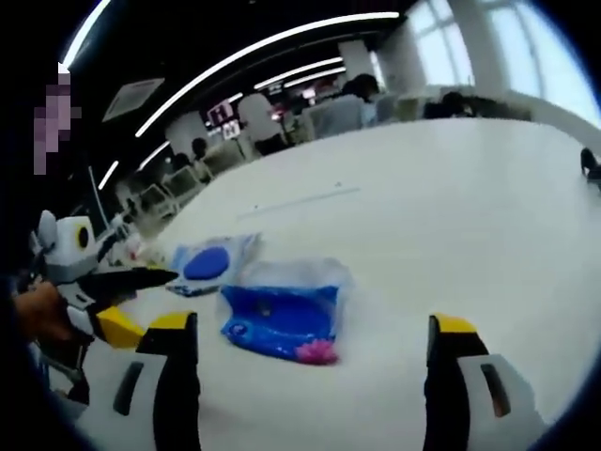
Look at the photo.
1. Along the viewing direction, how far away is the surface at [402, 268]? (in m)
0.202 m
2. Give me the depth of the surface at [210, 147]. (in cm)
191.0 cm
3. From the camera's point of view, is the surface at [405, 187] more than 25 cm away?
yes
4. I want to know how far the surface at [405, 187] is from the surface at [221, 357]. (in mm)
384 mm
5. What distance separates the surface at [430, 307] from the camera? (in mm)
153 mm
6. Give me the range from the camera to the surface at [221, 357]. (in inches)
6.9 in
